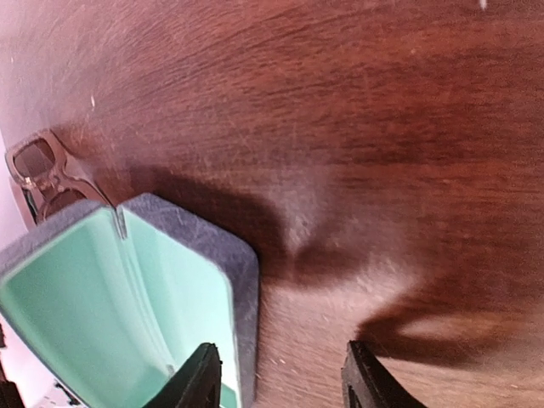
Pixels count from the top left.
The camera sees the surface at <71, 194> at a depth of 15.3 centimetres.
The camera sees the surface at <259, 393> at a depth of 15.9 centimetres.
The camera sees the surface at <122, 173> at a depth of 13.0 centimetres.
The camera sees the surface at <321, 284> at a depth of 8.9 centimetres.
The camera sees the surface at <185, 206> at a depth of 11.0 centimetres.
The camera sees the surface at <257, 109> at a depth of 7.5 centimetres.
